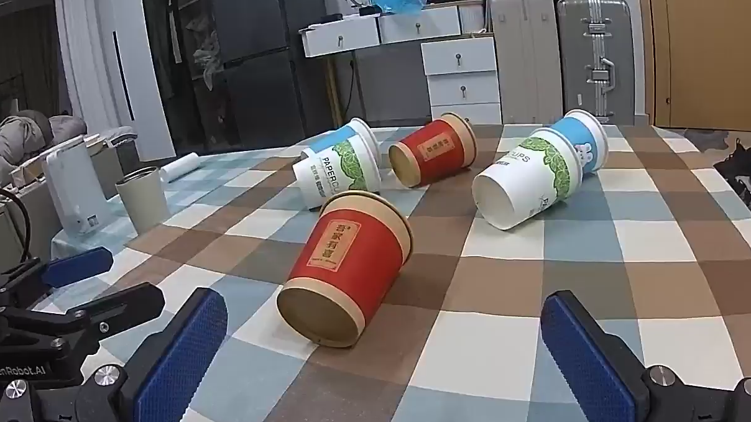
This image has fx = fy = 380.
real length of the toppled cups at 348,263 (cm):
10.3
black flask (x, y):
black flask not found
